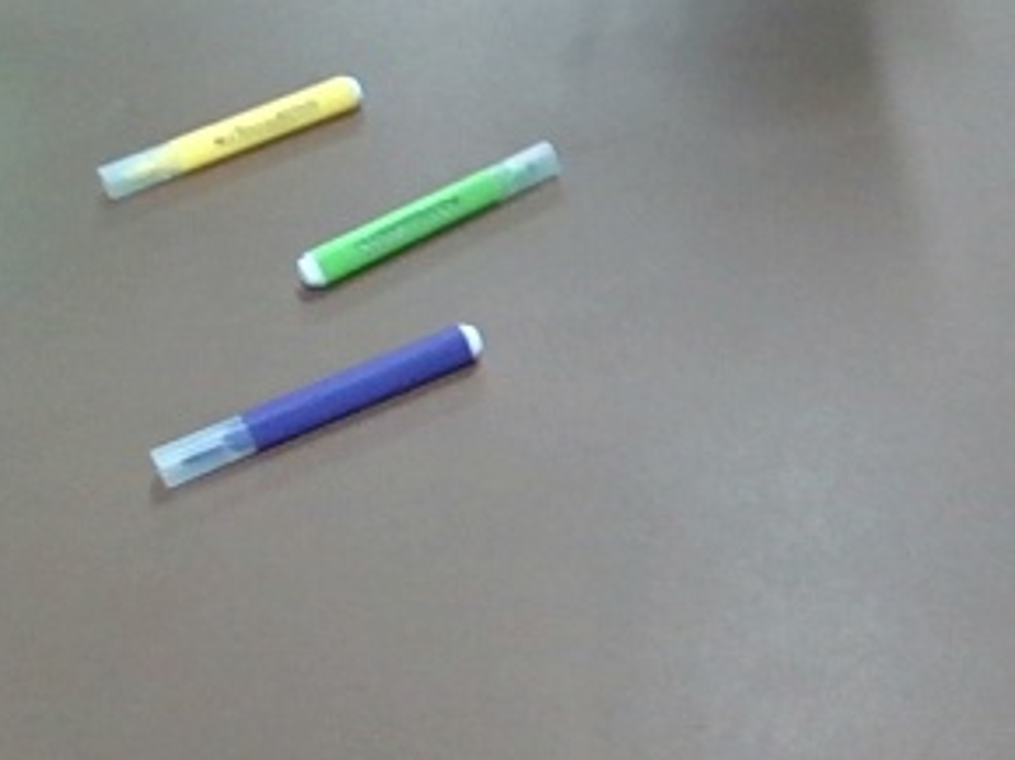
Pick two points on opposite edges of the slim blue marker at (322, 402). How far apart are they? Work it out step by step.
Physical size ≈ 13.0 cm
Endpoints: (157, 470), (478, 338)
Size in the image = √((478 − 157)² + (470 − 338)²) = 347 px
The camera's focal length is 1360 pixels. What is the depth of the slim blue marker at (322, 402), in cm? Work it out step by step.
Distance = focal length × physical size / size in the image = 1360 × 13.0 / 347 = 51.0 cm
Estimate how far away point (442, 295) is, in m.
0.571
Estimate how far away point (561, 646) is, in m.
0.444
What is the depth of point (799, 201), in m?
0.612
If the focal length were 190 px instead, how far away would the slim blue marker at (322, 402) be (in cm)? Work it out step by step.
Distance = focal length × physical size / size in the image = 190 × 13.0 / 347 = 7.1 cm
